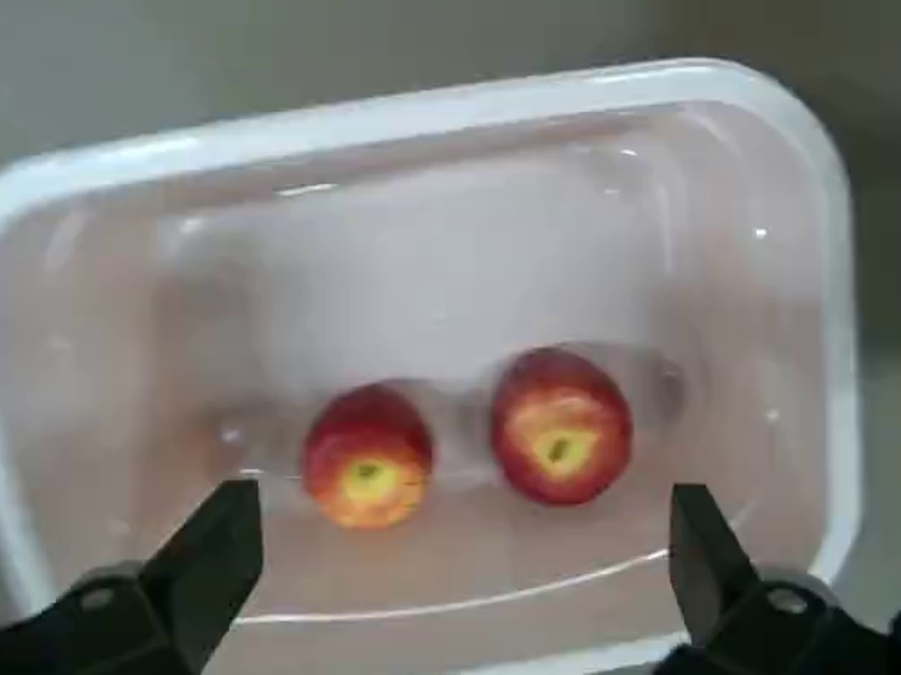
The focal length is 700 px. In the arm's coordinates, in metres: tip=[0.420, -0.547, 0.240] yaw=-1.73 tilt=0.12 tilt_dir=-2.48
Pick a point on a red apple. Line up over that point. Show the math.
Red apple: pixel (562, 419)
Going straight down, the gripper lands at: (461, 269)
Gap right in the picture ≈ 0.049 m
Gap up in the picture ≈ -0.068 m
Picture right, in the arm's axes = (cos(yaw), sin(yaw)) = (cos(-1.73), sin(-1.73)) = (-0.159, -0.987)
Picture up, in the arm's axes = (-sin(yaw), cos(yaw)) = (0.987, -0.159)
Move = gap right × picture right + gap up × picture up = 0.049 × (-0.159, -0.987) + (-0.068) × (0.987, -0.159) = (-0.075, -0.038) m
New position = tip + move = (0.420, -0.547) + (-0.075, -0.038) = (0.345, -0.585) m
Distance to move = √((-0.075)² + (-0.038)²) = 0.084 m
Lined up before moving (within 0.02 m)? 0.084 ≥ 0.02, so no
